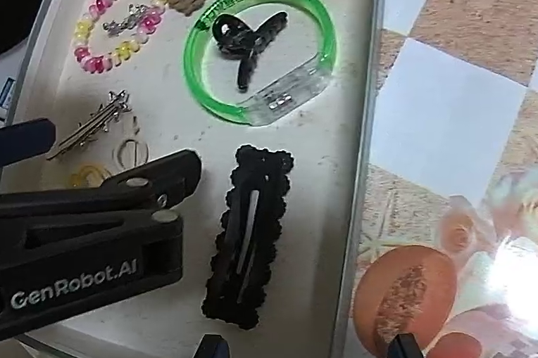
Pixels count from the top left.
> How far from the tray at x=143, y=340 is the black scalloped clip at x=256, y=197? A rough figure will do. Say it as you would aloud.
Ninety-seven millimetres
> what is distance of the black scalloped clip at x=256, y=197 to the camera
A rough figure will do. Say it as you would aloud.
One hundred ninety-eight millimetres
> What is the true length of the black scalloped clip at x=256, y=197, not its size in pixels? A rough figure will do. Say it as you would aloud.
Eighty-two millimetres
